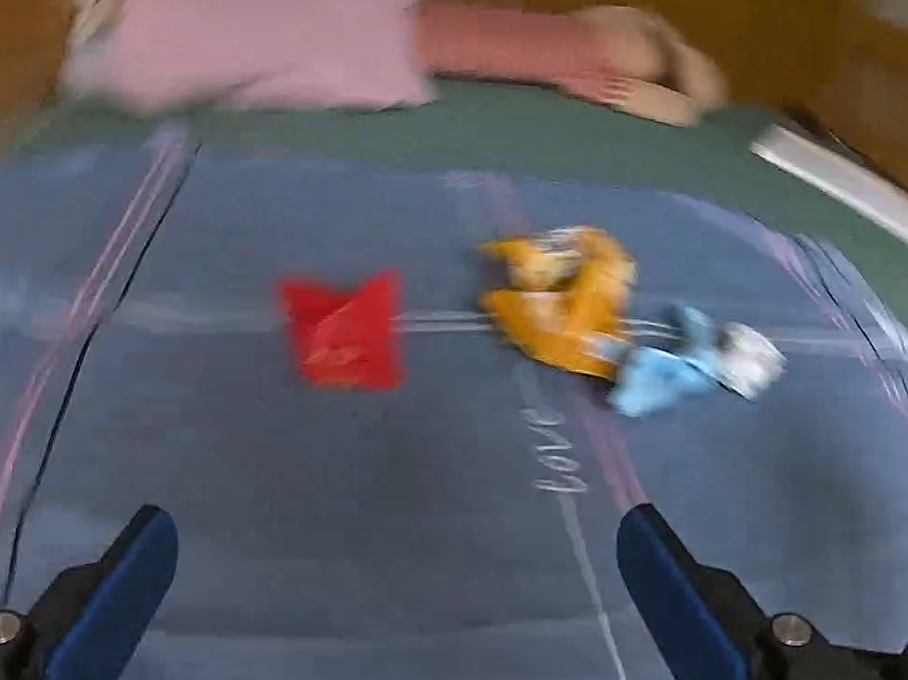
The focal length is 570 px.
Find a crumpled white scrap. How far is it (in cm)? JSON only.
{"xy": [754, 352], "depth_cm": 34.7}
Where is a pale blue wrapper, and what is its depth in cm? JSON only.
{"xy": [663, 375], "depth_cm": 33.4}
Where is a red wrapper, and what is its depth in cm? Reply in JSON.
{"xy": [344, 343], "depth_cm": 32.4}
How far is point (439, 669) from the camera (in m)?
0.21
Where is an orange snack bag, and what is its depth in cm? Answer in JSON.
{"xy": [563, 307], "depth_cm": 33.5}
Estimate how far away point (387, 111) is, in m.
0.74
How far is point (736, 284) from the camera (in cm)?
47.7
